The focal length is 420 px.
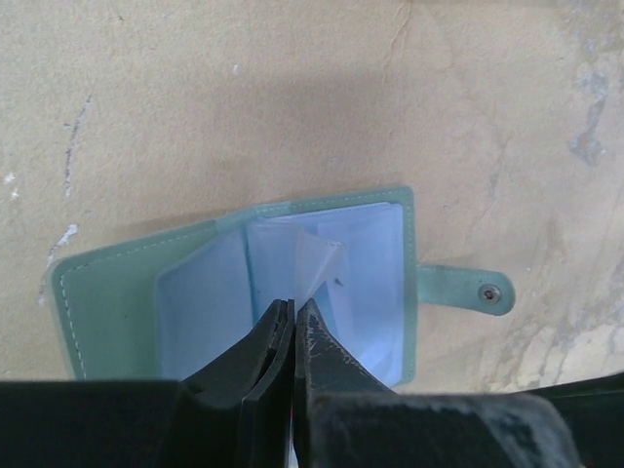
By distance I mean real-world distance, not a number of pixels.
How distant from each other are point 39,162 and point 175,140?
0.045 metres

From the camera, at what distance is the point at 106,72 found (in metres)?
0.146

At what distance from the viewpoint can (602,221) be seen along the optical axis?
0.280m

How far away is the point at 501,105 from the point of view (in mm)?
226

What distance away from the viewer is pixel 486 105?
22.1 cm

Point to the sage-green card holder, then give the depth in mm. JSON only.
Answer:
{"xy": [133, 303], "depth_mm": 160}

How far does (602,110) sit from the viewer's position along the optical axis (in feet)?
0.859

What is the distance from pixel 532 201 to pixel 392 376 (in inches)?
5.26

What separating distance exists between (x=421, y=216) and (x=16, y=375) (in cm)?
18.3

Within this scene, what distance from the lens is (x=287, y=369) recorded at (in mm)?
87

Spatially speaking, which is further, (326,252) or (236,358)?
(326,252)

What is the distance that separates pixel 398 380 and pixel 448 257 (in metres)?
0.071

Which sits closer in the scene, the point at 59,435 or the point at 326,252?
the point at 59,435

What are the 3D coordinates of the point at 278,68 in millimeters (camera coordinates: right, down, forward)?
(-14, -67, 171)

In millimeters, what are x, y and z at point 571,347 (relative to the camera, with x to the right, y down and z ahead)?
(182, 79, 287)

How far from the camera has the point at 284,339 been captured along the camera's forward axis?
10.1 cm

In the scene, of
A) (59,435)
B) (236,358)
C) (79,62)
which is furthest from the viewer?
(79,62)

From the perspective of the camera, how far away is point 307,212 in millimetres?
186
